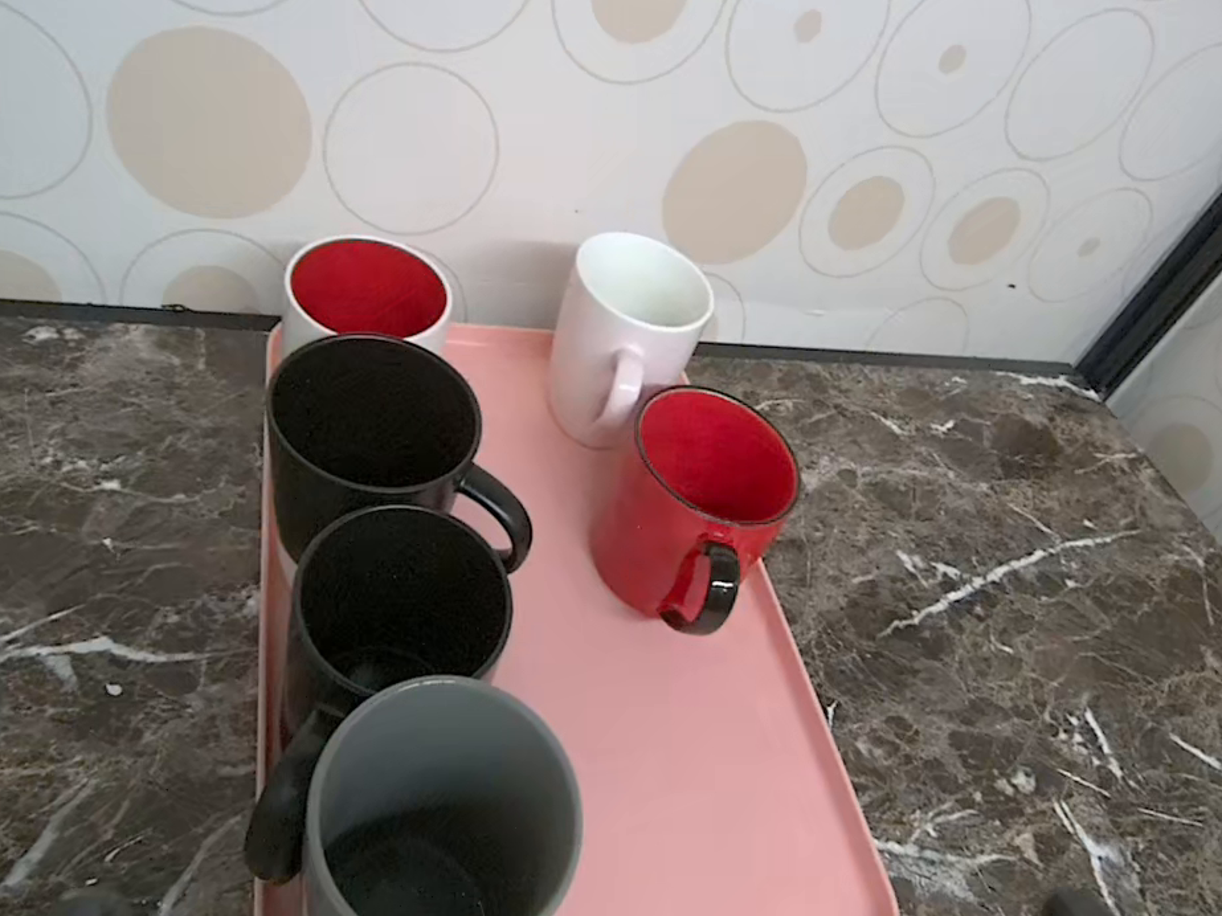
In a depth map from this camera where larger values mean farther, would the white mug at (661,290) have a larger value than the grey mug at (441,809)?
yes
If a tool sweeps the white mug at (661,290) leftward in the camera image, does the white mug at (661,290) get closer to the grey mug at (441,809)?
yes
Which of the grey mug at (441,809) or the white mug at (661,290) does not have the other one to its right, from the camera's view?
the white mug
